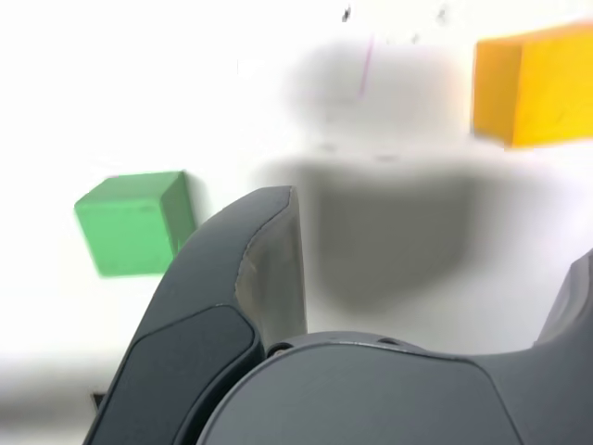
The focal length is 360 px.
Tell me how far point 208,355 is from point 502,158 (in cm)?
18.5

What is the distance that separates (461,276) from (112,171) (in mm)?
212

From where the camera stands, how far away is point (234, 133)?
182 mm

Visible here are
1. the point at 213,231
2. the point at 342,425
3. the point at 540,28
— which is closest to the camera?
the point at 342,425

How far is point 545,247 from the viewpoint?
213 mm

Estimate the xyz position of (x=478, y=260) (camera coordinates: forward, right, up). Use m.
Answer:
(0.218, 0.112, -0.023)

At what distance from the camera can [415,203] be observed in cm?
20.0

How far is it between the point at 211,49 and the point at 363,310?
0.17m

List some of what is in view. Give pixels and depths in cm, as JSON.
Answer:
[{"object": "green cube", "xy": [135, 223], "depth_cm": 16.1}, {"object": "yellow cube", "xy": [536, 85], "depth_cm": 13.7}]

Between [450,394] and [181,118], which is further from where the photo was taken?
[181,118]

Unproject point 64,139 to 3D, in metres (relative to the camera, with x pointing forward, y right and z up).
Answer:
(0.184, -0.118, 0.043)

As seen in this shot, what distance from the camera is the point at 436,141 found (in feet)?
0.60

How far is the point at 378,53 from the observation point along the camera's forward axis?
0.17 meters

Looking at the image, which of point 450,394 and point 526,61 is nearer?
point 450,394

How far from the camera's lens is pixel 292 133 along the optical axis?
0.18 m

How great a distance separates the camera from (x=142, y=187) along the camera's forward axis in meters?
0.17

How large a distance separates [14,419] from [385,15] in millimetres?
384

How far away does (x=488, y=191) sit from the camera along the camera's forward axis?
19.7 cm
